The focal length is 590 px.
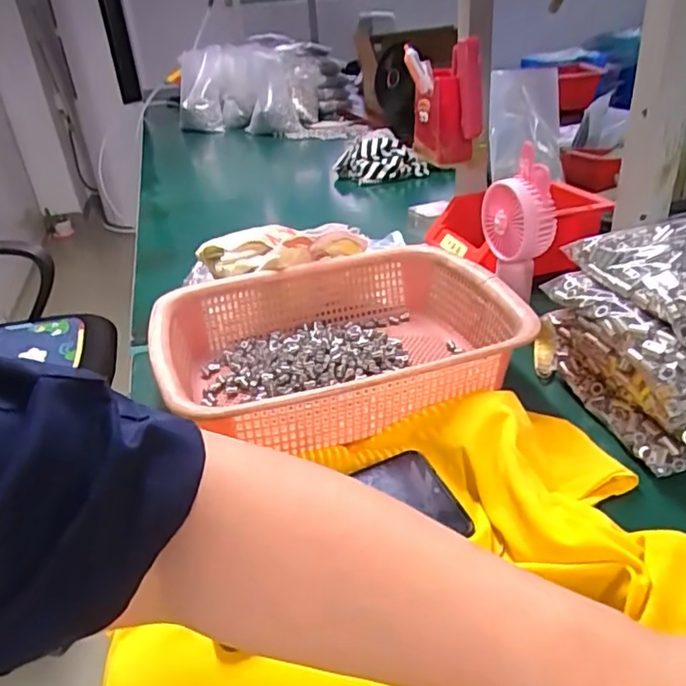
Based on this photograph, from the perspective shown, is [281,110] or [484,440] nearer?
[484,440]

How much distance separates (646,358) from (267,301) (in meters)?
0.34

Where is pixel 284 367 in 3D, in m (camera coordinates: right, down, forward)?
(-0.050, 0.020, 0.501)

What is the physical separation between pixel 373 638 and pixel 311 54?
1779mm

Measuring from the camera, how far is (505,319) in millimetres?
494

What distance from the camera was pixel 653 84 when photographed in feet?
1.40

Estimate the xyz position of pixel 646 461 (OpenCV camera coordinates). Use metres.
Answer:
(0.211, 0.083, 0.409)

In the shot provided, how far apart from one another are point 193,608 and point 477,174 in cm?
67.0

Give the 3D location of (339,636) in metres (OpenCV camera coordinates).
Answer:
(-0.001, 0.109, 0.217)

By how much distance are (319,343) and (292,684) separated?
0.28 meters

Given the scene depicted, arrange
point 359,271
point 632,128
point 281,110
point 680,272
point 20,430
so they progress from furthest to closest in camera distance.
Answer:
point 281,110 > point 359,271 > point 632,128 > point 680,272 > point 20,430

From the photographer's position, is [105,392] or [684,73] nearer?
[105,392]

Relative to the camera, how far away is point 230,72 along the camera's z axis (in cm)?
158.1

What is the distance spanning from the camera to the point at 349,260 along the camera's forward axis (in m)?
0.59

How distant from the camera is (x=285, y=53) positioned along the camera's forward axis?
1.82 m

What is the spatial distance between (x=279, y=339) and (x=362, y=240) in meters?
0.14

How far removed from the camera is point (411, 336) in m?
0.58

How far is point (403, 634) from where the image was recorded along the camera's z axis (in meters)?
0.21

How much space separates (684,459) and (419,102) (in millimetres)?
478

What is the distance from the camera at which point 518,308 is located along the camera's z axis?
474 mm

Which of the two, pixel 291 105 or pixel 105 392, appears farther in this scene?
pixel 291 105

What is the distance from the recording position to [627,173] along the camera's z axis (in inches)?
18.50

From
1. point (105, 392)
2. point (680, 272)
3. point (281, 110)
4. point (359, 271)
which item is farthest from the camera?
point (281, 110)
